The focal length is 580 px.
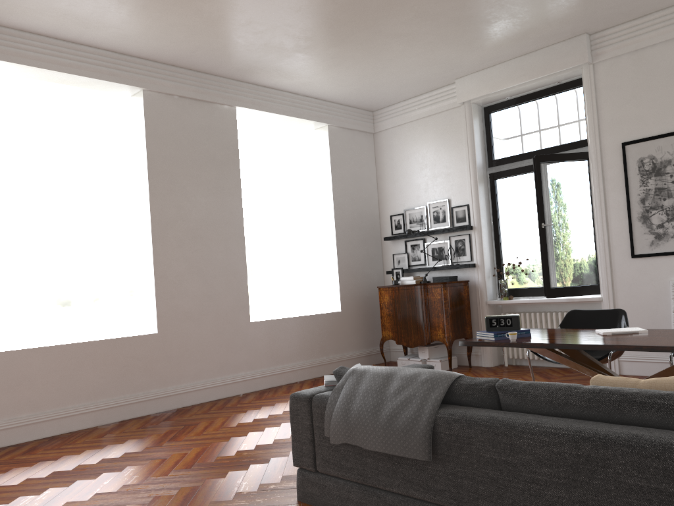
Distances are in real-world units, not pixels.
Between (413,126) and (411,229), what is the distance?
1.64 m

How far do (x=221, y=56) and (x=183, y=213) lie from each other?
1870 millimetres

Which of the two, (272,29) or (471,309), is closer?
(272,29)

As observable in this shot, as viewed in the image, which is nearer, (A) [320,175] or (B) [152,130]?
(B) [152,130]

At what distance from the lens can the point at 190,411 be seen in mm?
6433

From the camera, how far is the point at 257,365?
7.49 metres

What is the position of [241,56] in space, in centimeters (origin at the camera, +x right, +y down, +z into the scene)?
(-111, -243, 677)

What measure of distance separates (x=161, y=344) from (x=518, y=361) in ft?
15.6

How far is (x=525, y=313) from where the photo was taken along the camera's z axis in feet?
25.6

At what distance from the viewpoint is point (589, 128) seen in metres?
6.92

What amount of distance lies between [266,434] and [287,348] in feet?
8.90

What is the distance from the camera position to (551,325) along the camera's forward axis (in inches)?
295

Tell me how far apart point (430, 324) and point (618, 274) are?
240 cm

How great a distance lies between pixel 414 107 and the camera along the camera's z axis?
8.73 meters

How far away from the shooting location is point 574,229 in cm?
714

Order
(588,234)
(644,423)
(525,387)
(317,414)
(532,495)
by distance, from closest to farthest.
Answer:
(644,423) < (532,495) < (525,387) < (317,414) < (588,234)

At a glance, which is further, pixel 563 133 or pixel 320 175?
pixel 320 175

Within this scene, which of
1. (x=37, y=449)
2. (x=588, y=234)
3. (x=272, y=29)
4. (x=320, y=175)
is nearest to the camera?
(x=37, y=449)

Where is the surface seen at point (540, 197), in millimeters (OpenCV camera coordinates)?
(2481, -825, 7108)

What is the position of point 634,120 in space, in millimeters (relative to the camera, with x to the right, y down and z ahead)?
(3361, -1641, 6586)

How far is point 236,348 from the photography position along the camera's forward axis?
7.29 m

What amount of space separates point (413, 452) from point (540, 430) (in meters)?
0.65

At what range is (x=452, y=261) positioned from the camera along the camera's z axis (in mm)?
8354
